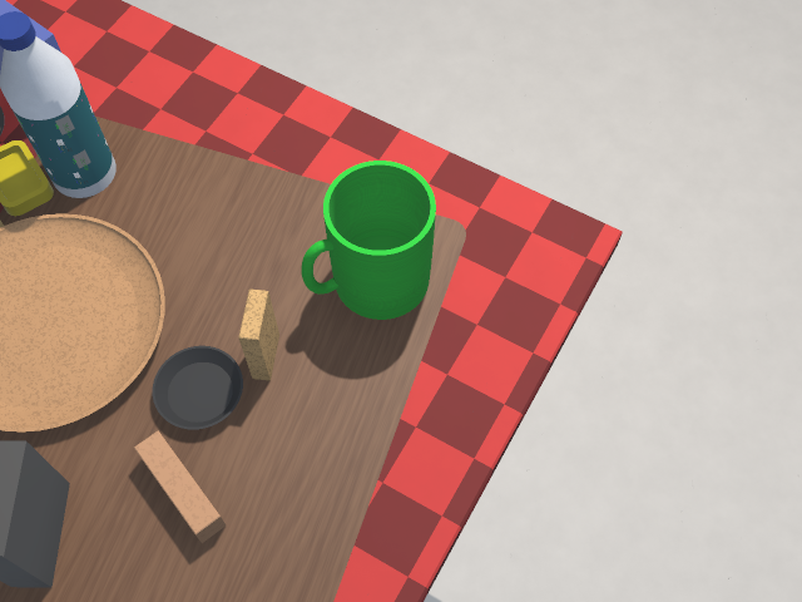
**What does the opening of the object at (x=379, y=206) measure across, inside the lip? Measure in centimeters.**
8.3

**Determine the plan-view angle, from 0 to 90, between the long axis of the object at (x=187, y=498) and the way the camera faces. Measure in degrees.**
39

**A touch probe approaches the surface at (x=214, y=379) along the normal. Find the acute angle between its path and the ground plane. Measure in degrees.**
90

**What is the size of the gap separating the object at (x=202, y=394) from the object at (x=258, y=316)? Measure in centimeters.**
0.7

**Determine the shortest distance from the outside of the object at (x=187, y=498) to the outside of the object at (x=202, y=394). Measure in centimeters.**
1.3

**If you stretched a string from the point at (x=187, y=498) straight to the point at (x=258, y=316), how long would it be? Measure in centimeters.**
15.4

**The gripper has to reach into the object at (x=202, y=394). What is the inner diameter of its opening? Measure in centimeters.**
7.3

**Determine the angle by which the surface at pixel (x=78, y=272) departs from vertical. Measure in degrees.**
90

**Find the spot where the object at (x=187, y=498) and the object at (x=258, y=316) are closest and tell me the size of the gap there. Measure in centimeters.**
9.0

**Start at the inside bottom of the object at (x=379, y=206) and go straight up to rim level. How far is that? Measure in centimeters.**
11.0

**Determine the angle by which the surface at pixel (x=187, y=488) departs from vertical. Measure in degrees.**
90

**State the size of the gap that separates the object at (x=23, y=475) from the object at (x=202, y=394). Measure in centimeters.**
9.0

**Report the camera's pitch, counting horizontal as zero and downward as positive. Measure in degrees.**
62

